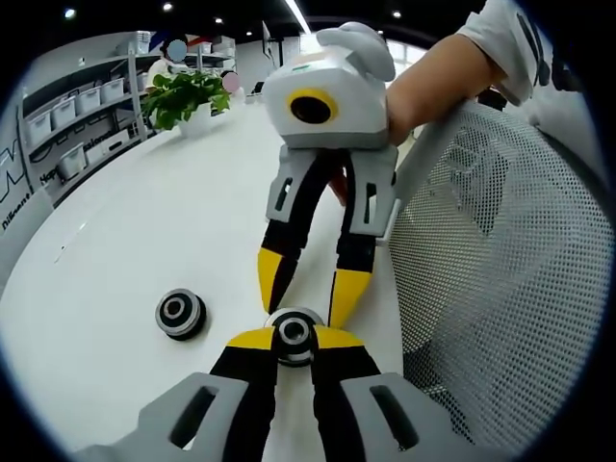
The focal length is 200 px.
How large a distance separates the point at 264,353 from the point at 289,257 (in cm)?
7.4

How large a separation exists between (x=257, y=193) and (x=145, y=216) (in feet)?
0.626

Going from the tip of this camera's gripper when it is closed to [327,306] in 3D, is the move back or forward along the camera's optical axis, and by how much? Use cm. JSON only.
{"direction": "forward", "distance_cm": 4.1}

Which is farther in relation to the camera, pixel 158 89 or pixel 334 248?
pixel 158 89

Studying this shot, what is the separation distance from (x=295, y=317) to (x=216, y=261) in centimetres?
10.6

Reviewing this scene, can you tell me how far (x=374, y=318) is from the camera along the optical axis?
0.480 ft

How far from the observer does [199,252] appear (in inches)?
7.82

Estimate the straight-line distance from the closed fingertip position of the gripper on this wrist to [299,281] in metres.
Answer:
0.062

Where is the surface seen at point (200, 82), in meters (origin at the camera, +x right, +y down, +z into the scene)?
(-0.378, -0.562, 0.522)

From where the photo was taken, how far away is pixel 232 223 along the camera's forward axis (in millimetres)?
234

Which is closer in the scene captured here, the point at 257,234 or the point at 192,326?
the point at 192,326

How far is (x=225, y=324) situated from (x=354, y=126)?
0.543 feet

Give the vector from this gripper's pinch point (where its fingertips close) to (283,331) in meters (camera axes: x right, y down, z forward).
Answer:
(-0.016, 0.004, 0.006)

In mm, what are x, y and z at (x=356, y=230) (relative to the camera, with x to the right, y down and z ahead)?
(33, -3, 122)

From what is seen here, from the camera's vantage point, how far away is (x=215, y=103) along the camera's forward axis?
58.7 cm

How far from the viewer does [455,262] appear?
0.493 ft

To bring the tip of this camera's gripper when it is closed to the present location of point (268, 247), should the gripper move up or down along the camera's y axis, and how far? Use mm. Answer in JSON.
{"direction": "up", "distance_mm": 49}

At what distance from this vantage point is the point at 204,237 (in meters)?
0.216

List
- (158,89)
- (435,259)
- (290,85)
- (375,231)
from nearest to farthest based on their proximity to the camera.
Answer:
(290,85), (375,231), (435,259), (158,89)

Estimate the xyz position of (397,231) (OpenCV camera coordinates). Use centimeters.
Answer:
(12.0, -0.4, 24.0)

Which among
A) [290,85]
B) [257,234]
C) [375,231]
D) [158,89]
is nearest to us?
[290,85]

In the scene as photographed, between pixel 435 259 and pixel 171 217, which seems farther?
pixel 171 217

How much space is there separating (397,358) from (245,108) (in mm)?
1599

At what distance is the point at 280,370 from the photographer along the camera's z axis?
0.117 m

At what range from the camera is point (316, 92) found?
8.5cm

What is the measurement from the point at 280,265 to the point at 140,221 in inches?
10.41

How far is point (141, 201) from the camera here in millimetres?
292
